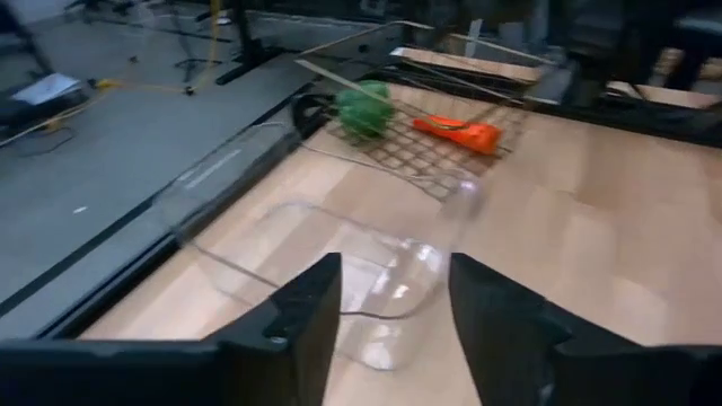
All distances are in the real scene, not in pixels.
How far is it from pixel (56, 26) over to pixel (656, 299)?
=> ~5.23 metres
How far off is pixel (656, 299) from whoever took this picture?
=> ~0.34 metres
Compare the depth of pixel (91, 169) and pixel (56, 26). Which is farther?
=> pixel (56, 26)
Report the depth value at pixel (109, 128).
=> ~2.34 metres
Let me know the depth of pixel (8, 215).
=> ~1.77 metres
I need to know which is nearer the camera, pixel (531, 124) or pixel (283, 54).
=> pixel (531, 124)
